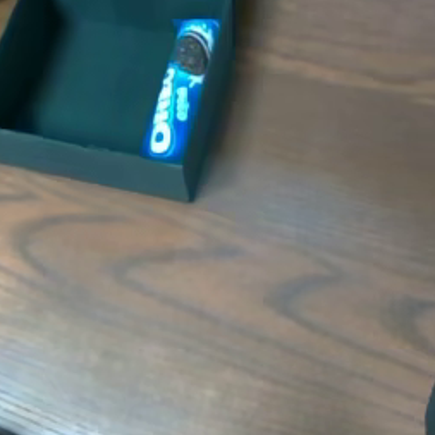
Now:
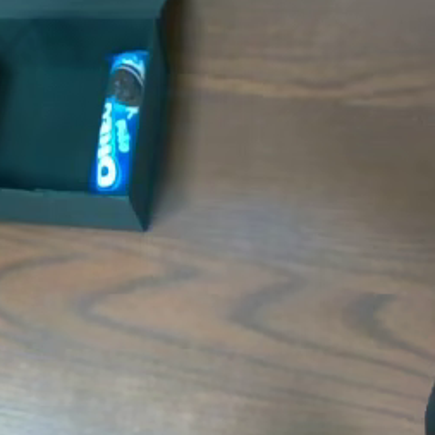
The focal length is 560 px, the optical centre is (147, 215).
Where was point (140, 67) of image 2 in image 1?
[208, 37]
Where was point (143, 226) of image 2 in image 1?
[190, 197]
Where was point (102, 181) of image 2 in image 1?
[155, 147]
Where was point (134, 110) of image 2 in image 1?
[197, 80]
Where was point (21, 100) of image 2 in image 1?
[82, 55]
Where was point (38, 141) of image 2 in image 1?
[94, 99]
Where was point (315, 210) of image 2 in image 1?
[367, 206]
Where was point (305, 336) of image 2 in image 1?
[339, 330]
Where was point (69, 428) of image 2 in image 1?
[91, 387]
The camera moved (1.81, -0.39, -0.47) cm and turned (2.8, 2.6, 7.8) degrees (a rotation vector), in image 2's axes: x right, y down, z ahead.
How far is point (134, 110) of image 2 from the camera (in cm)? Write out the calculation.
Match in image 1: (197, 80)
Lens distortion: small
Corrected for the turn = (197, 80) rotated by (-2.8, -2.6, -7.8) degrees = (154, 105)
Disparity in x = 154 - 134 = 20 px
Pixels from centre = 154 - 147 = 7 px
Depth = (focal length * move right - pixels from centre * move ahead) / disparity = (560 * 1.81 - 7 * (-0.47)) / 20 = (1013.6 - (-3.29)) / 20 = 1016.89 / 20 = 50.8 cm
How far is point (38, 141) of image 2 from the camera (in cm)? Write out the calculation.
Match in image 1: (94, 99)
Lens distortion: small
Corrected for the turn = (94, 99) rotated by (-2.8, -2.6, -7.8) degrees = (55, 137)
Disparity in x = 55 - 38 = 17 px
Pixels from centre = 55 - 147 = -92 px
Depth = (focal length * move right - pixels from centre * move ahead) / disparity = (560 * 1.81 - (-92) * (-0.47)) / 17 = (1013.6 - 43.24) / 17 = 970.36 / 17 = 57.1 cm
